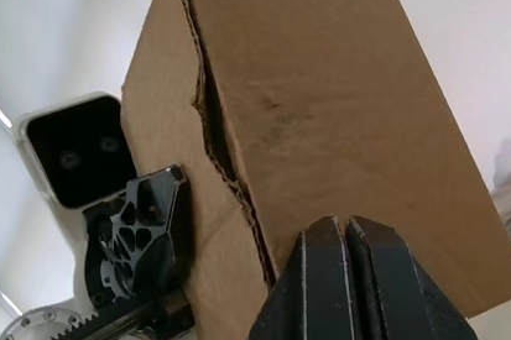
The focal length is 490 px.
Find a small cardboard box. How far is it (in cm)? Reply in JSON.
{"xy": [280, 80], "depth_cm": 11.8}
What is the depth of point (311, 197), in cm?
10.9
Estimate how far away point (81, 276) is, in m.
0.22
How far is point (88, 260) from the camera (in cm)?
20.3
